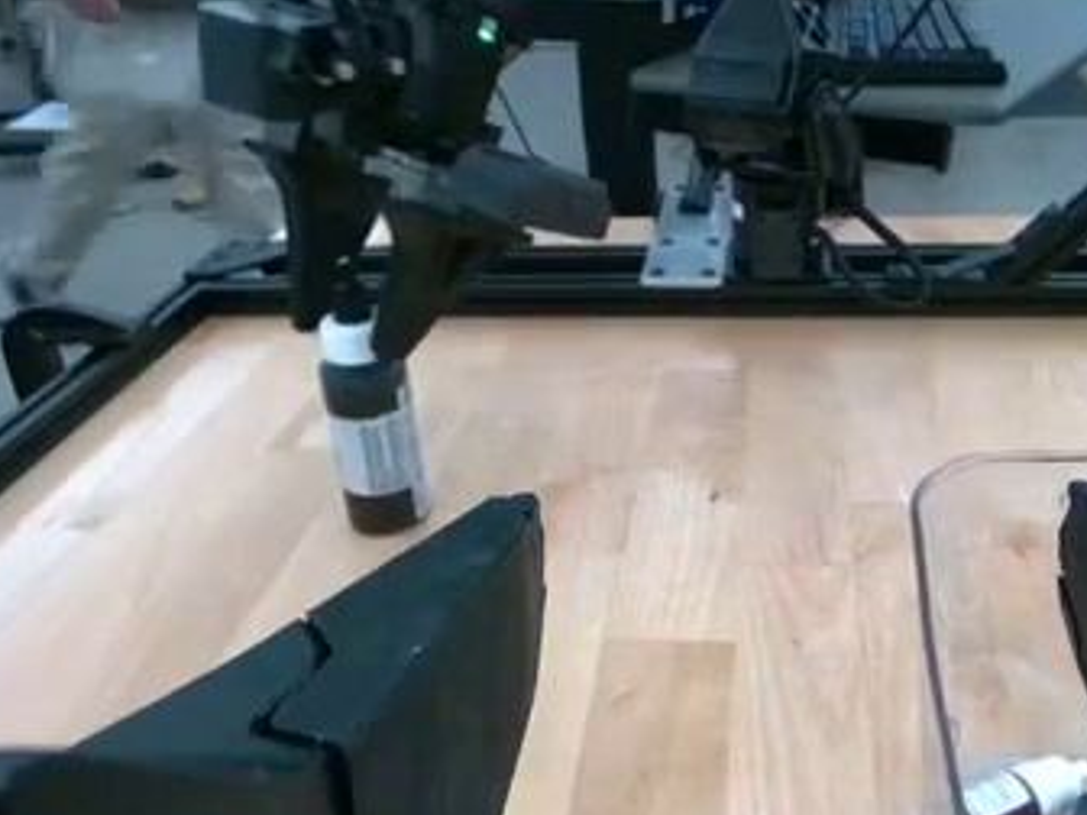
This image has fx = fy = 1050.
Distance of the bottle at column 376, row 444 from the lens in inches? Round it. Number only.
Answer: 17
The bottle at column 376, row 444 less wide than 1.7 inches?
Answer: Yes.
